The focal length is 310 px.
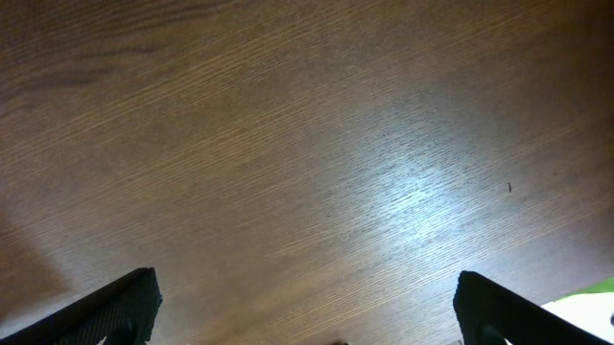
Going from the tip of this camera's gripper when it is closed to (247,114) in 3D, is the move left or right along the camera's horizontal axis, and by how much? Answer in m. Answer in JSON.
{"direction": "left", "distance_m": 0.042}

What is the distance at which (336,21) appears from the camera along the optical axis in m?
0.218

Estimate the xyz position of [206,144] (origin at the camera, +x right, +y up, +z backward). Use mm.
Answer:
(-74, 21, -237)

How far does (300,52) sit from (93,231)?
21.7cm

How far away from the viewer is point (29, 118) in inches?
8.59

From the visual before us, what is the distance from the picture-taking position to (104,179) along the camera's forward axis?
0.238 m

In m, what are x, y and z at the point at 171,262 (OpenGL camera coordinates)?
(-0.115, -0.078, -0.267)

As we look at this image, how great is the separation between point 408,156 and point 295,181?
9.5 centimetres

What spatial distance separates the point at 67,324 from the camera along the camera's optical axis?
2.41 inches

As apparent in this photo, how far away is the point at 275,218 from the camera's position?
264mm

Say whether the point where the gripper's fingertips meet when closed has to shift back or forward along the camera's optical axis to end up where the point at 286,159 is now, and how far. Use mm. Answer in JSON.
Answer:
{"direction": "forward", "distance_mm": 153}

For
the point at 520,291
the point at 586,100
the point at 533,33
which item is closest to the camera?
the point at 533,33

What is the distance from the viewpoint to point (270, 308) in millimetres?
294

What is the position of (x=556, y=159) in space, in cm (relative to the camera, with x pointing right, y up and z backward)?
(22.4, 1.0, -27.3)

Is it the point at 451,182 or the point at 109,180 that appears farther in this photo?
the point at 451,182

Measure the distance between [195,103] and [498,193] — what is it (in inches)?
10.57

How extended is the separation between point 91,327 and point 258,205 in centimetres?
19.1

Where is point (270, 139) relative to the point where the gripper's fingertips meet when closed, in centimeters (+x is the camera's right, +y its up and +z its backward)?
(-2.6, 6.0, -14.6)

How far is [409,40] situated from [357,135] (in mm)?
79

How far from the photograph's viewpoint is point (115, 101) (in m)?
0.220

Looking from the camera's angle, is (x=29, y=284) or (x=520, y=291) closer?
(x=29, y=284)

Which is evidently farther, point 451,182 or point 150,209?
point 451,182

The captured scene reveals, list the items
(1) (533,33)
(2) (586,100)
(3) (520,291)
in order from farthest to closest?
(3) (520,291) > (2) (586,100) > (1) (533,33)

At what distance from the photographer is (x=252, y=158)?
24.4 centimetres

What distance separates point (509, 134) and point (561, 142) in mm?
51

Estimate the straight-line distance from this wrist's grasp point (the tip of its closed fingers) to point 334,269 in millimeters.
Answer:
202

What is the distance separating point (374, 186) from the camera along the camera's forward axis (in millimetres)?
263
